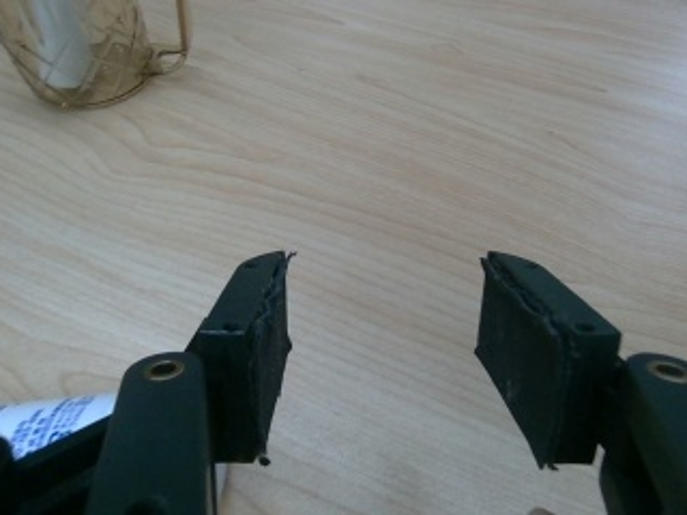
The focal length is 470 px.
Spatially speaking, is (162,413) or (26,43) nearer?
(162,413)

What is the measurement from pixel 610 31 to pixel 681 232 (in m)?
0.186

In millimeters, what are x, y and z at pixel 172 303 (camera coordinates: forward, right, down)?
(190, -69, 19)

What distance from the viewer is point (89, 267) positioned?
199 millimetres

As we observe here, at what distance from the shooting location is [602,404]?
2.81 inches

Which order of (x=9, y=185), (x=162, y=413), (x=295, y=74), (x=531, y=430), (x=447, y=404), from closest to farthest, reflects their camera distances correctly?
(x=162, y=413) → (x=531, y=430) → (x=447, y=404) → (x=9, y=185) → (x=295, y=74)

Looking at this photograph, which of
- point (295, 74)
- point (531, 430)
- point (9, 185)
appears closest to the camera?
point (531, 430)

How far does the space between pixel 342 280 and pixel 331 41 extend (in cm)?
18.8

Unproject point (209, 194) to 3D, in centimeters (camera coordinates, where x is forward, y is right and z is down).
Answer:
(22.6, -6.5, -3.1)

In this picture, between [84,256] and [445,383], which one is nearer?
[445,383]

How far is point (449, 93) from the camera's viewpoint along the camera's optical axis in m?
0.278

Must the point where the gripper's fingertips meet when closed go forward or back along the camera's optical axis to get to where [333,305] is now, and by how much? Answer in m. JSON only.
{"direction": "forward", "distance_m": 0.079}

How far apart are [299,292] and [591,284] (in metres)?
0.126

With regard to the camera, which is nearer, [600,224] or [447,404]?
[447,404]

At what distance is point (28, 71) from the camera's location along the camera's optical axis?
0.805ft

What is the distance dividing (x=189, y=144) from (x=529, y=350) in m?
0.214

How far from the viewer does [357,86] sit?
280 mm

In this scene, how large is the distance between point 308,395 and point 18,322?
0.119m

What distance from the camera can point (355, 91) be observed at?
277 millimetres

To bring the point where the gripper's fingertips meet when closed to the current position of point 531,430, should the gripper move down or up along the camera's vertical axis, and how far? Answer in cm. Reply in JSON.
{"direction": "down", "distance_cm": 2.3}

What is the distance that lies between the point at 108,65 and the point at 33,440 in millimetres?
217

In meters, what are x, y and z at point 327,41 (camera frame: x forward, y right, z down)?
(0.308, -0.011, -0.143)

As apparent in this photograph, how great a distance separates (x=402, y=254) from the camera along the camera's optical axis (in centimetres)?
20.8

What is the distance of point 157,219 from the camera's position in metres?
0.215

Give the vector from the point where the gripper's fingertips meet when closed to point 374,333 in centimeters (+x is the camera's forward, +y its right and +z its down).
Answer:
(7.2, 0.3, 2.4)

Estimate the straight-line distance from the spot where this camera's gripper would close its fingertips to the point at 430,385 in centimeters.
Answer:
7.7

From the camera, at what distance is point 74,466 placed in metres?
0.062
